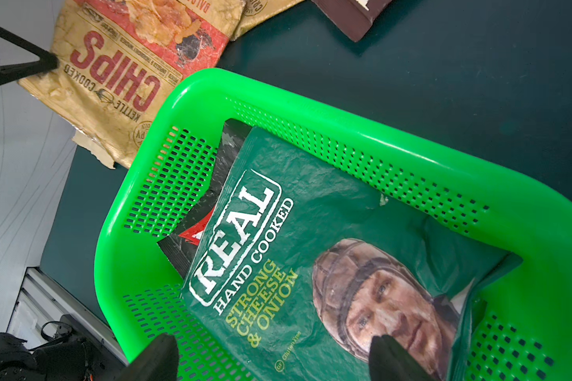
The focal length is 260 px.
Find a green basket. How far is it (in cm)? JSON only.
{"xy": [551, 370], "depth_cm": 12.7}
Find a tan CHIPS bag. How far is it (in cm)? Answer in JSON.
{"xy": [145, 27], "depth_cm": 36.7}
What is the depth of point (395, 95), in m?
0.273
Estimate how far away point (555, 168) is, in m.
0.203
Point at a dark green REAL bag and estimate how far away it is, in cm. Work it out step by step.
Pixel: (323, 267)
Endpoints: (200, 240), (463, 370)
Size in pixels = sqrt((463 - 200)**2 + (370 - 240)**2) = 293 px
Physical size ~ 23.5 cm
Distance = focal length * physical size / size in pixels = 260 * 23.5 / 293 = 20.9 cm
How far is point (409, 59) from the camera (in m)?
0.274
